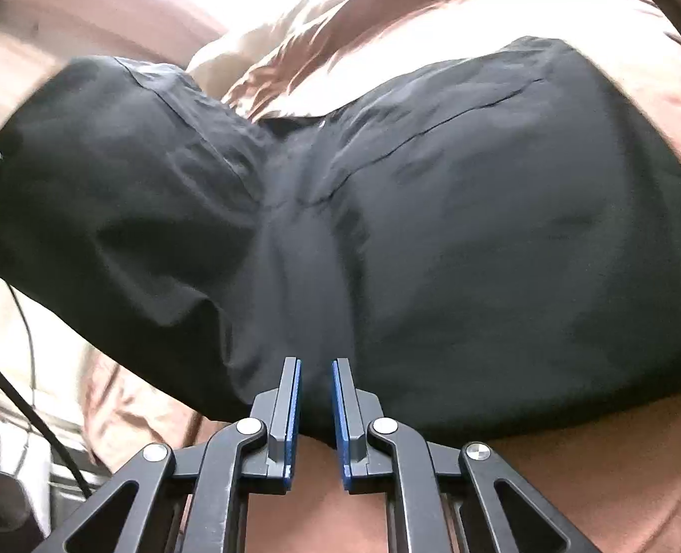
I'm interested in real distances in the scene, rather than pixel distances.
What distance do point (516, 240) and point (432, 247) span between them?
0.039 metres

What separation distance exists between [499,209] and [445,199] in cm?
2.9

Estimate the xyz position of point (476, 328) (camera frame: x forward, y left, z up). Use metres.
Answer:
(0.113, -0.054, -0.020)

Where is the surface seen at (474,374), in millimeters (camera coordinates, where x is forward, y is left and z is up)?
(107, -52, -37)

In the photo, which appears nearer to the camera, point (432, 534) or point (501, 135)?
point (432, 534)

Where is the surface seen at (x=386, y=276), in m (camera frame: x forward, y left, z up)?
(0.144, -0.021, 0.000)

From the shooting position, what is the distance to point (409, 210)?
152 mm

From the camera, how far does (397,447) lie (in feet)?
0.219

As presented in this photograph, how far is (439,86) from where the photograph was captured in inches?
7.00

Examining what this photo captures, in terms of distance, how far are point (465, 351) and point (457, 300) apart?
0.021 meters

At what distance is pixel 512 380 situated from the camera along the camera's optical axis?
98 millimetres

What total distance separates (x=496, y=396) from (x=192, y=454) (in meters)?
0.102

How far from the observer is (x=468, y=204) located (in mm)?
131

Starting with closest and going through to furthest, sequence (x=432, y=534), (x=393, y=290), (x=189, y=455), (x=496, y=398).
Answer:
1. (x=432, y=534)
2. (x=189, y=455)
3. (x=496, y=398)
4. (x=393, y=290)

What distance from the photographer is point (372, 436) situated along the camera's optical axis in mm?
72

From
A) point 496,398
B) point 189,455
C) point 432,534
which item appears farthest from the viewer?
point 496,398

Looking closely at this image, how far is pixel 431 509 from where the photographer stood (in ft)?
0.153

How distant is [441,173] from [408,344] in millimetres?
87

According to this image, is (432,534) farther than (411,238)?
No

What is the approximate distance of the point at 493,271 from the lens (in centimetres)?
11.5

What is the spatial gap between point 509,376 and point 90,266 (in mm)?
167

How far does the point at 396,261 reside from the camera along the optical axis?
5.68 inches
